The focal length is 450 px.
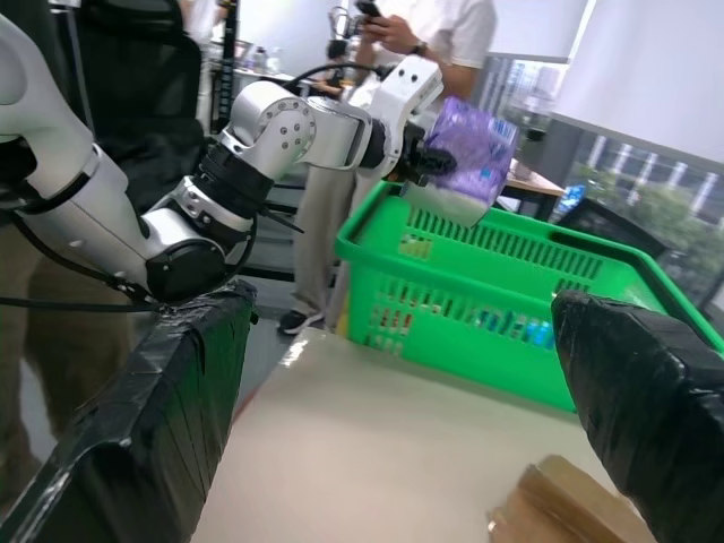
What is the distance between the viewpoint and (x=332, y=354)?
0.480 meters

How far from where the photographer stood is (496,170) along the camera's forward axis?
1.524 feet

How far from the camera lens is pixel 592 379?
3.27 inches

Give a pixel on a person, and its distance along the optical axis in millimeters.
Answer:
[441, 34], 1098 millimeters

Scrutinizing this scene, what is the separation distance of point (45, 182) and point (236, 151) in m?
0.129

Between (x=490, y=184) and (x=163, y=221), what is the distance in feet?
1.046

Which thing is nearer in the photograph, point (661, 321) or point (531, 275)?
point (661, 321)

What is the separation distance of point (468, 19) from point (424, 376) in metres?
0.964

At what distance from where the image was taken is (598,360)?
81 mm

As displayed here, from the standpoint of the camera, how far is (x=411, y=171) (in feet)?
1.485

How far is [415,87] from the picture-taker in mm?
409

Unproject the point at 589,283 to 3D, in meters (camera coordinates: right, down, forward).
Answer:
(0.347, 0.018, 0.659)

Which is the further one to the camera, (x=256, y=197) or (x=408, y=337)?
(x=408, y=337)

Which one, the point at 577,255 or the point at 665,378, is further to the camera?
the point at 577,255

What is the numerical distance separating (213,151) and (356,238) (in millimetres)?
195

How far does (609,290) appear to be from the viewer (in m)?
0.652

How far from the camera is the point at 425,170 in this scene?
451 mm

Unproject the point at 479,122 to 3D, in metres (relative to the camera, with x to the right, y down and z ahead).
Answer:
(0.125, -0.152, 0.454)
